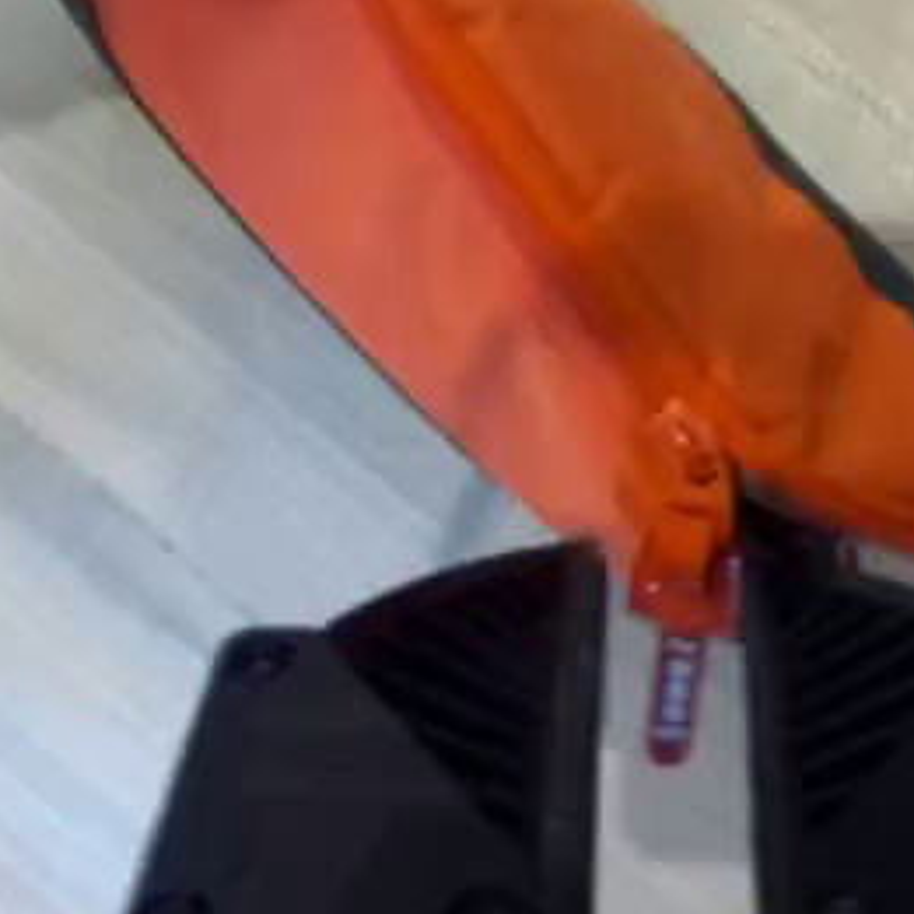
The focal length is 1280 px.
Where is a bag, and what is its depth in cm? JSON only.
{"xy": [474, 148], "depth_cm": 20.6}
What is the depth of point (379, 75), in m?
0.213
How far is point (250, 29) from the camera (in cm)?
22.4
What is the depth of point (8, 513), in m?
0.313
